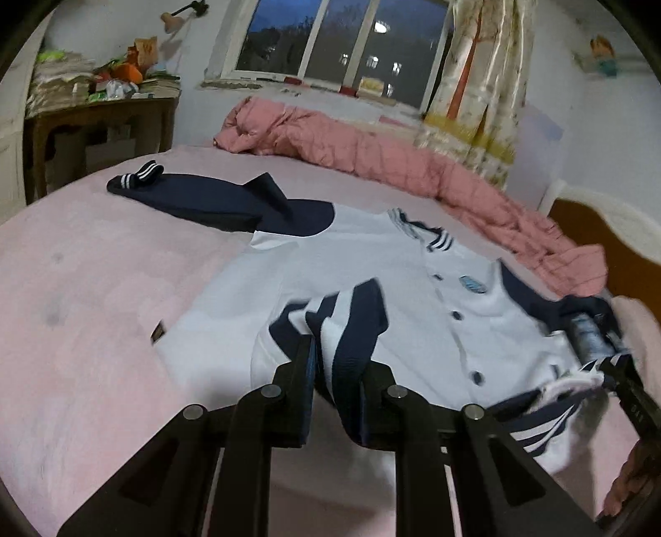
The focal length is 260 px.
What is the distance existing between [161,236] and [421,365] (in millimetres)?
355

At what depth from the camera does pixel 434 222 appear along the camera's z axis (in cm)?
72.3

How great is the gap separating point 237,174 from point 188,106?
100.6 cm

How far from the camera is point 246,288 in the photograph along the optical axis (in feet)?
0.81

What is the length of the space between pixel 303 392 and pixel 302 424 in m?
0.01

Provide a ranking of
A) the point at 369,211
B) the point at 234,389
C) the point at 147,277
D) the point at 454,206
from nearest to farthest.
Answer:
1. the point at 234,389
2. the point at 147,277
3. the point at 369,211
4. the point at 454,206

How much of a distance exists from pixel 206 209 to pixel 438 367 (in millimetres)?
370

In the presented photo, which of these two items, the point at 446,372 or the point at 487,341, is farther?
the point at 487,341

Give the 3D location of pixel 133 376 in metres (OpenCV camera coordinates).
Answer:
(-0.147, 0.079, 0.135)

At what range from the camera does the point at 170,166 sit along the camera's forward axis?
0.56 meters

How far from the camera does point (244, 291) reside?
0.796 ft

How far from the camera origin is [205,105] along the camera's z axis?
108.5cm

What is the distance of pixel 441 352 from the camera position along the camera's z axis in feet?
0.83

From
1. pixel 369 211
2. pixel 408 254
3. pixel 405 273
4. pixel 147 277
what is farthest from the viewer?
pixel 369 211

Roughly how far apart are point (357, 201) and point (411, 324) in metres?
0.45

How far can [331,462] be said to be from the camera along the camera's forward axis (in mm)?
133

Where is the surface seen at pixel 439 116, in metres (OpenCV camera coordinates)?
(0.530, -0.740, 0.998)

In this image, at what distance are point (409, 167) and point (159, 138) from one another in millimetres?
1342

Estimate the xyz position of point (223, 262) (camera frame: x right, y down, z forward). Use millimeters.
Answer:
(-129, -8, 289)

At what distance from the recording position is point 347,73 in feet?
3.68

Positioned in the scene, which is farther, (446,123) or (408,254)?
(446,123)

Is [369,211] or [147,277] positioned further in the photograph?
[369,211]

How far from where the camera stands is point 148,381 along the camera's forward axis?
13.8cm
